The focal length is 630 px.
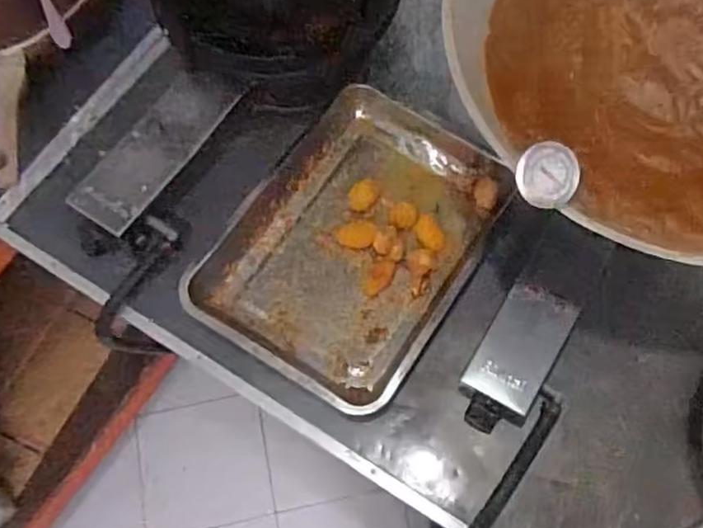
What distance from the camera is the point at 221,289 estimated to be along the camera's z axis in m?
0.804

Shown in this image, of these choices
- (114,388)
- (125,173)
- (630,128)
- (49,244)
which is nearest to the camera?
(630,128)

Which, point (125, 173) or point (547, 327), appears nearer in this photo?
point (547, 327)

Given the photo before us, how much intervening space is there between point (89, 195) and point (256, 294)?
21.5cm

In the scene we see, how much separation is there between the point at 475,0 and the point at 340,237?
1.049 feet

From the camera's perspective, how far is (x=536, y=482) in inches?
26.96

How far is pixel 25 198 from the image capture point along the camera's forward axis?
0.891 meters

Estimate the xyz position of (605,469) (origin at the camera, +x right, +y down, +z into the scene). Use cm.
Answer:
(29.9, 24.0, 68.2)

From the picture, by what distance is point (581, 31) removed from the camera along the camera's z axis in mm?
647

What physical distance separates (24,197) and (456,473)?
0.649 meters

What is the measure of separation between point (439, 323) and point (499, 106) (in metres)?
0.259

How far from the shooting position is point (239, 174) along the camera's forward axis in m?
0.848

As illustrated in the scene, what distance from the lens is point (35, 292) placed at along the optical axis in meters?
1.297

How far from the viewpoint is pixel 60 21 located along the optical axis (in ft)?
2.958

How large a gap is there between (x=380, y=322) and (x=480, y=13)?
35.9 centimetres

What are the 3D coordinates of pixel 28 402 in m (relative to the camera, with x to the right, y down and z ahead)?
(-0.615, 0.279, 1.312)

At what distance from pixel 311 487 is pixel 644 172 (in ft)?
3.747

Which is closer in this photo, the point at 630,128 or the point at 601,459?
the point at 630,128

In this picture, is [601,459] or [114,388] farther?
[114,388]

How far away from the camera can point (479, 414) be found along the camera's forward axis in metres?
0.706

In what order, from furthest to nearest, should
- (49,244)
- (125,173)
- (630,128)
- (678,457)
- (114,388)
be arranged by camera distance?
(114,388) > (49,244) > (125,173) > (678,457) > (630,128)

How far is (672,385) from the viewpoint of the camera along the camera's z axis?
701mm

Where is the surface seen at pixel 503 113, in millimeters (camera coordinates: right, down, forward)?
(154, -145, 624)
